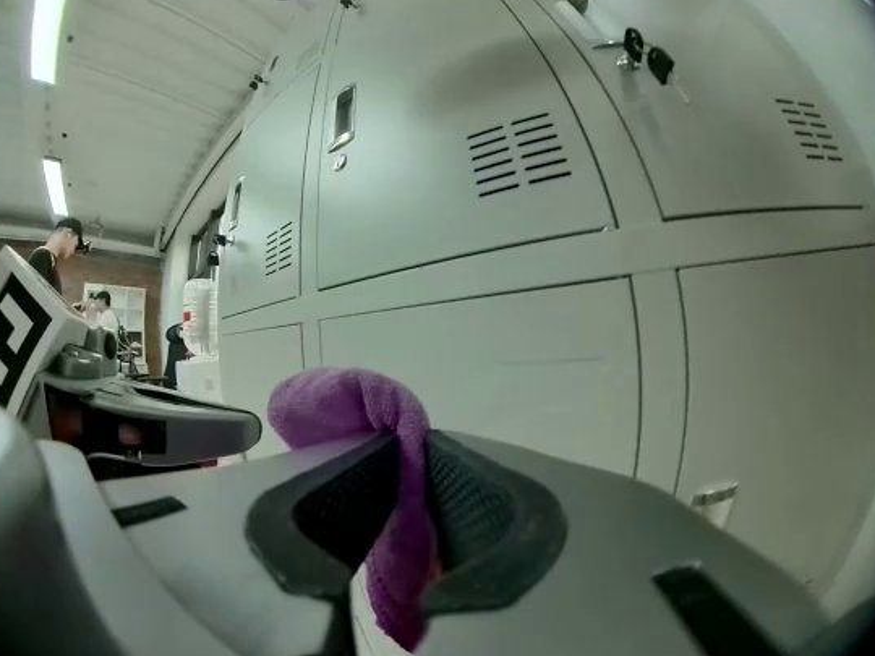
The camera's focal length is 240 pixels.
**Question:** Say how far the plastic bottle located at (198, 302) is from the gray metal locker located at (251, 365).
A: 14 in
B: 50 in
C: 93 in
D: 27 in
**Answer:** B

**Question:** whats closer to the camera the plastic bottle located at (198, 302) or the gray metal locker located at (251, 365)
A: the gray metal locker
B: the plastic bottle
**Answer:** A

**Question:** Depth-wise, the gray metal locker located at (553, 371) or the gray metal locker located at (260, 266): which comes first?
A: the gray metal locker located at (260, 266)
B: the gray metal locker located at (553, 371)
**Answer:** B

